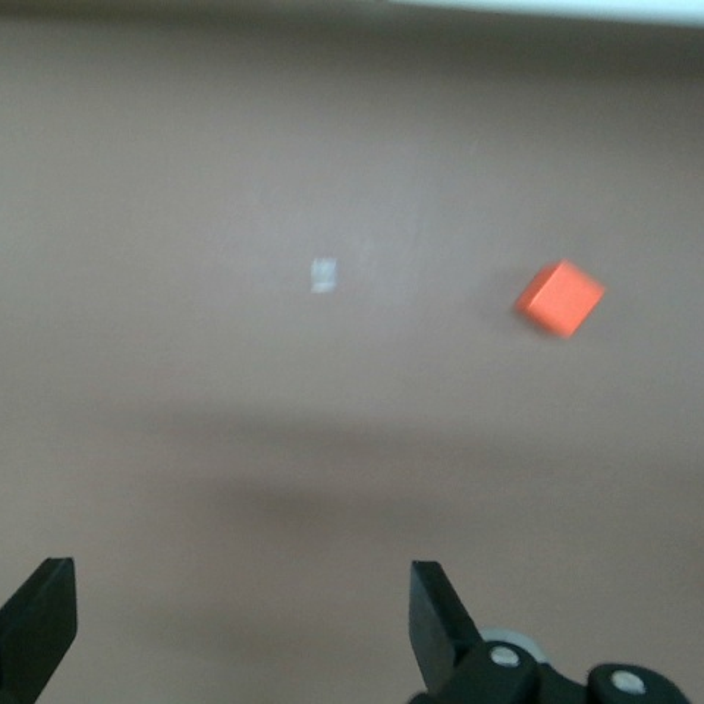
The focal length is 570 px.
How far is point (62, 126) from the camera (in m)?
0.61
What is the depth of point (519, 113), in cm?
55.9
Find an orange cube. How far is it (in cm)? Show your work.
Location: (563, 294)
Edges: (540, 324), (579, 271)
Span in pixels = √((579 − 540)² + (324 − 271)²) = 66 px
True span ≈ 5.9 cm
Depth = focal length × true span / span in pixels = 570 × 5.9 / 66 = 51.0 cm
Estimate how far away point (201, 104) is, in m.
0.59
